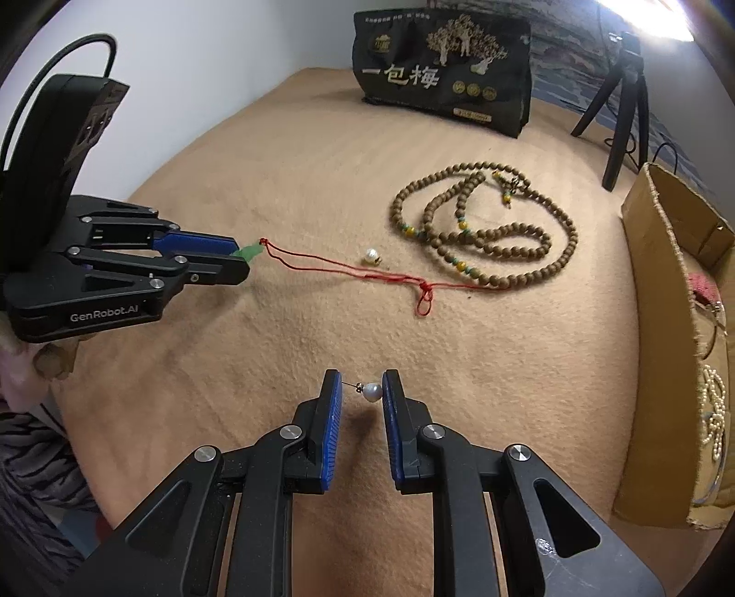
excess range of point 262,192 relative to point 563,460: 13.7 centimeters.
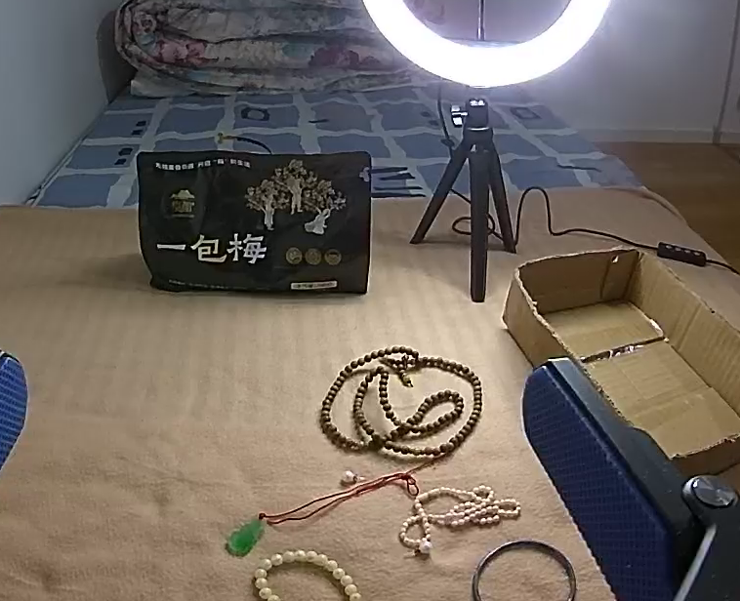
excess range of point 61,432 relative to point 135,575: 8.4 centimeters.
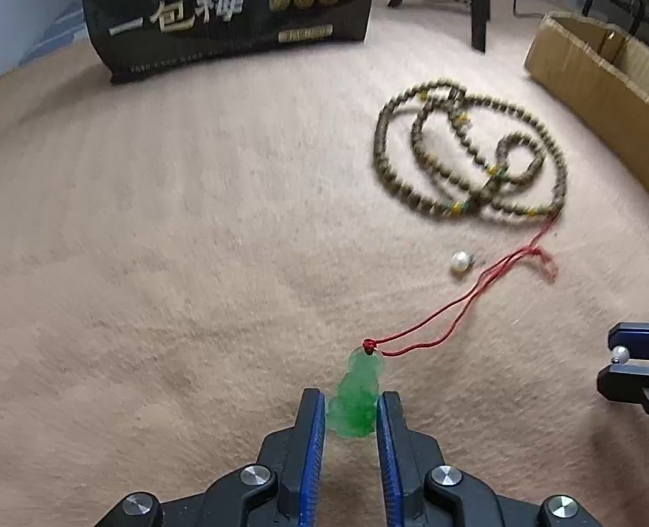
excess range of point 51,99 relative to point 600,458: 15.5 centimeters.
